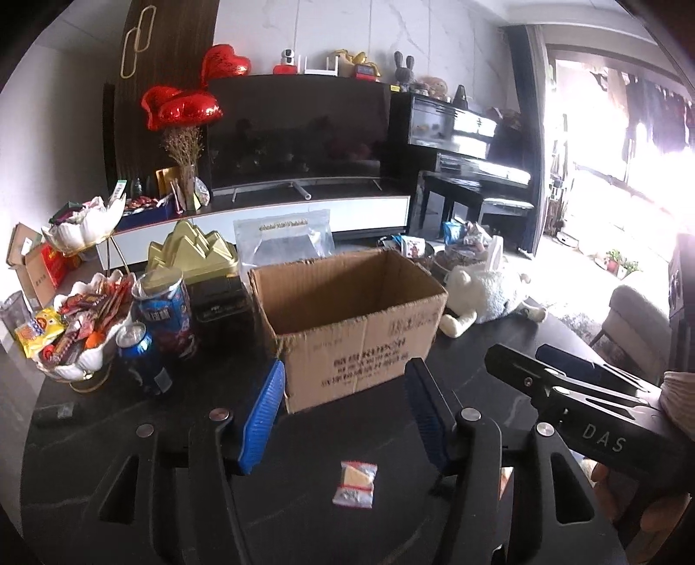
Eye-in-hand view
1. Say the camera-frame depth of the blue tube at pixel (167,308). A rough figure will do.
Depth: 34 cm.
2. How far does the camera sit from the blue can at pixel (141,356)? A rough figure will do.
Estimated at 28 cm.
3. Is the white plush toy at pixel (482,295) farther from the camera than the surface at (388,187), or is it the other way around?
It would be the surface at (388,187).
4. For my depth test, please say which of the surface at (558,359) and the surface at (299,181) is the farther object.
Farther: the surface at (299,181)
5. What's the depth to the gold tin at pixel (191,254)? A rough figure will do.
About 44 cm from the camera.
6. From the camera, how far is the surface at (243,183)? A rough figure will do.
147 cm or so.
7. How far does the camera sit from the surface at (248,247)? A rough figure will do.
It's 52 cm away.
